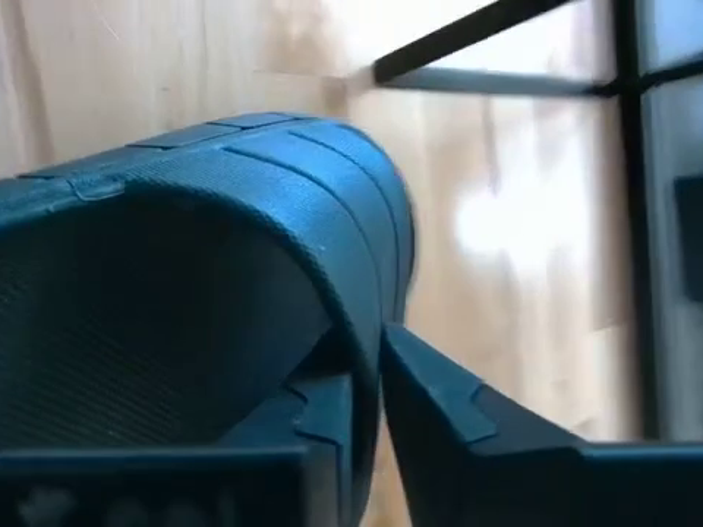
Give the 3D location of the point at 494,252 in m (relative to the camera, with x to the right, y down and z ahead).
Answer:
(0.082, -0.006, 0.278)

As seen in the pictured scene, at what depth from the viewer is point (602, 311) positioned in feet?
1.143

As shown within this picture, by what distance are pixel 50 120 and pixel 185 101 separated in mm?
45

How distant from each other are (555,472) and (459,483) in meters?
0.024

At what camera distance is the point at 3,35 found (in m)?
0.139

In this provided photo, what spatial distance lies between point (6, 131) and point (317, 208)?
4.38 inches

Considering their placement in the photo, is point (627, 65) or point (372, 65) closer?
point (372, 65)

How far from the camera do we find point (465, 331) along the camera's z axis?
0.262 metres

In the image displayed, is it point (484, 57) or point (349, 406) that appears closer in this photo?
point (349, 406)

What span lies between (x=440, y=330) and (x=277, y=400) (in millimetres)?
190

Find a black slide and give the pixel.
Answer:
(131, 278)

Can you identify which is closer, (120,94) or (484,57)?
(120,94)

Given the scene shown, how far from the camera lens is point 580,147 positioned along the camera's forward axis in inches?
13.09

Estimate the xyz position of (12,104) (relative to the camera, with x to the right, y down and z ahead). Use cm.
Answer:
(-10.3, -4.8, 13.9)

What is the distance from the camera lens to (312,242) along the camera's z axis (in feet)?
0.268

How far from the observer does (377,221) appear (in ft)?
0.420

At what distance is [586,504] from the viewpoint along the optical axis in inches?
1.44

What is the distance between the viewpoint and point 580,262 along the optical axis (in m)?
0.332
